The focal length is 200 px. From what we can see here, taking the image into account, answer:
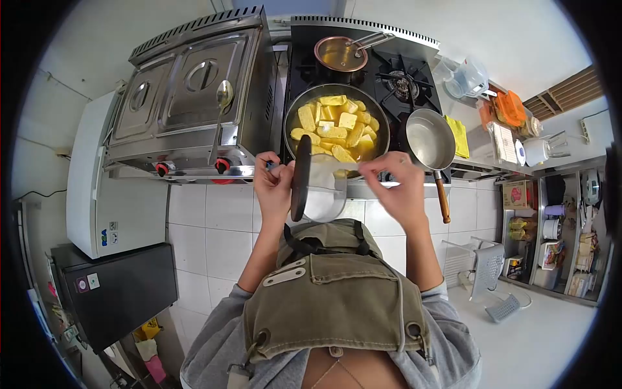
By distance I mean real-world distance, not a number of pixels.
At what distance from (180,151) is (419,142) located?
83.2cm

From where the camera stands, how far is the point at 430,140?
59.3 cm

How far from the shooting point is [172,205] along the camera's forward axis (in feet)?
4.43

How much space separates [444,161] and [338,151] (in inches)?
14.69

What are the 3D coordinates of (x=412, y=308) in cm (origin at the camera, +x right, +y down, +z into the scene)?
(12.4, 14.9, 20.0)

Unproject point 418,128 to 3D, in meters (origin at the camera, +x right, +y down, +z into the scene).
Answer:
(0.352, -0.221, 0.592)

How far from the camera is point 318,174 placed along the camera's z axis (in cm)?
39.6

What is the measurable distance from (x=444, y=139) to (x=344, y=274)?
582 millimetres

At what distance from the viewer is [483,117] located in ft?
2.76

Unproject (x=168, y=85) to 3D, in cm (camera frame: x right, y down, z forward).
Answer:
(-41.6, -30.4, 38.4)

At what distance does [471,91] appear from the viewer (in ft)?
2.06

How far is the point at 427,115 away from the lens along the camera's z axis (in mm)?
563

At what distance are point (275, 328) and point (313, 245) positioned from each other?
0.28 meters

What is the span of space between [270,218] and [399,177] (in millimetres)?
208

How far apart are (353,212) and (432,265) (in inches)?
43.94

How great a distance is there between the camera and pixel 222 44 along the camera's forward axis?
0.42m

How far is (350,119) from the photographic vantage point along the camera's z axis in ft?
1.79

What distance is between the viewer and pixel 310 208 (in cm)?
38.7
